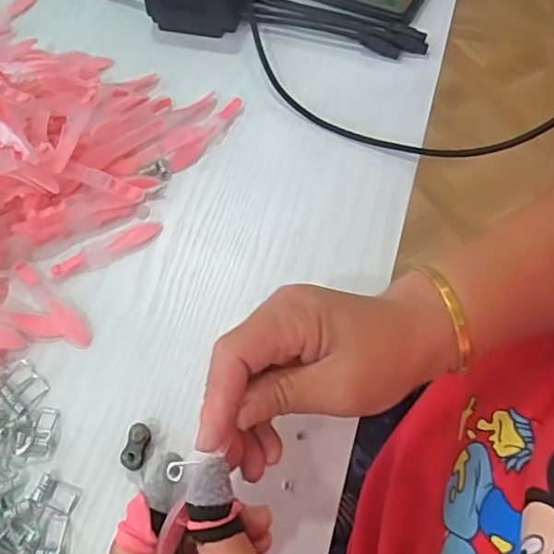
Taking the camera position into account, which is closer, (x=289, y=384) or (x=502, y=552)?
(x=289, y=384)

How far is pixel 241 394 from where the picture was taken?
242 mm

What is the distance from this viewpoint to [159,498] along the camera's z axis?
0.799 ft

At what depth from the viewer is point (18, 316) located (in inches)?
13.46

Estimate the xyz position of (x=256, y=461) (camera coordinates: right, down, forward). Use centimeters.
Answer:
(-1.0, 8.4, 26.5)

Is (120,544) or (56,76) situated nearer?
(120,544)

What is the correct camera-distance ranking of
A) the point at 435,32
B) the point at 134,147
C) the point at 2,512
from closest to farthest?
the point at 2,512 → the point at 134,147 → the point at 435,32

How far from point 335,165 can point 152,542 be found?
0.271 metres

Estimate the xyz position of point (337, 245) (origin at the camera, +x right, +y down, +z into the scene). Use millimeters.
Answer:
(40, -22, 372)

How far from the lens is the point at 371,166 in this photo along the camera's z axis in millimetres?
401

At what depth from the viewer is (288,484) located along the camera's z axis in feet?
1.023

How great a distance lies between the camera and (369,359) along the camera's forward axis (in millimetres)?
254

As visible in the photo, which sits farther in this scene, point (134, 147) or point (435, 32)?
point (435, 32)

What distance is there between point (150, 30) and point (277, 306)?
1.110ft

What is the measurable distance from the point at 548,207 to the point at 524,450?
133mm

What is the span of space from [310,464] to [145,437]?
92mm

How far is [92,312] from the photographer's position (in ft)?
1.149

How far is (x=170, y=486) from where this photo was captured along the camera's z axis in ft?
0.808

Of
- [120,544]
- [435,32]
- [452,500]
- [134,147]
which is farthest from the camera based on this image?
[435,32]

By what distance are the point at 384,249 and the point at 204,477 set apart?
19.8cm

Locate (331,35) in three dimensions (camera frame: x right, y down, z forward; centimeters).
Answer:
(4.6, -20.6, 45.8)

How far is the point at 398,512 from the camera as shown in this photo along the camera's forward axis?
1.290 ft

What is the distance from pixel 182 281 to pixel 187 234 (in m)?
0.036
